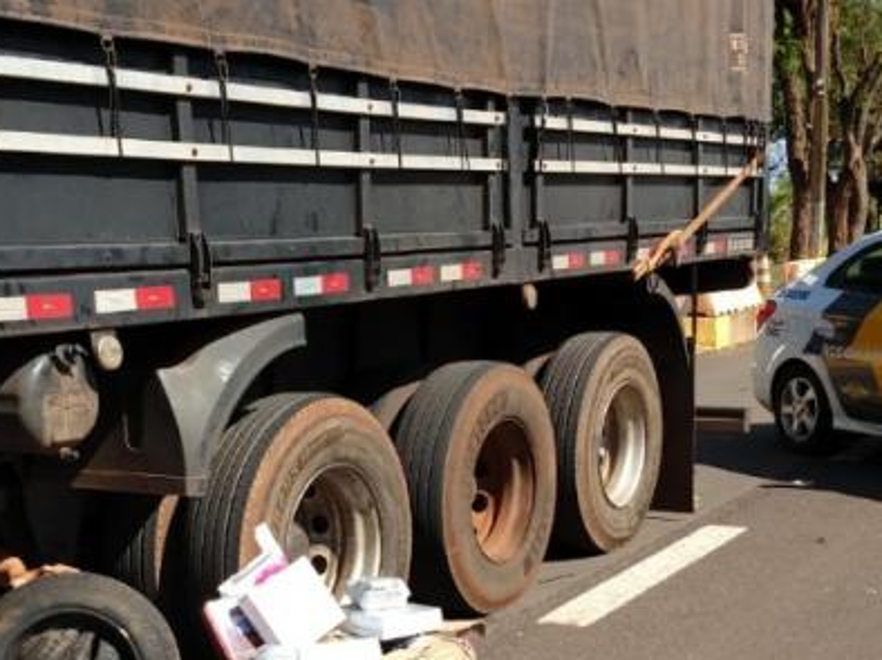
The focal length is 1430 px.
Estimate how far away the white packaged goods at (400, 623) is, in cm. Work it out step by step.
Edges: (344, 627), (444, 619)
Physical size ≈ 35.4 cm
Size in pixels = sqrt((444 - 344)^2 + (627 - 619)^2) = 100 px
Distance = focal length * physical size / size in pixels = 1430 * 35.4 / 100 = 506.2 cm
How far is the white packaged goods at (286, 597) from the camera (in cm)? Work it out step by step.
Edges: (259, 635), (328, 587)
Physical size ≈ 28.4 cm
Size in pixels = sqrt((328 - 259)^2 + (635 - 587)^2) = 84 px
Distance = focal length * physical size / size in pixels = 1430 * 28.4 / 84 = 483.5 cm
